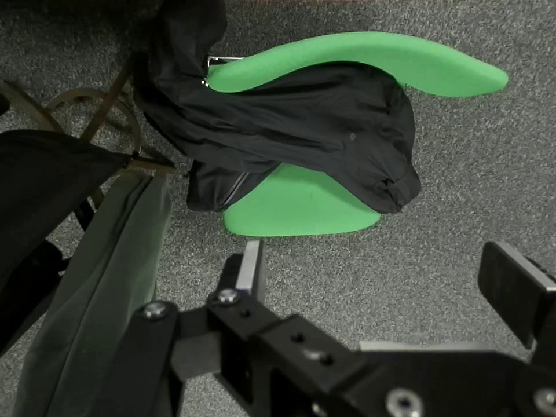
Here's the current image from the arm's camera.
Between point [325, 275] and point [336, 51], the one lying at greater depth is point [325, 275].
From the lens, point [53, 317] is about 486 mm away.
Between point [230, 147] and point [505, 198], the one lying at greater depth is point [505, 198].
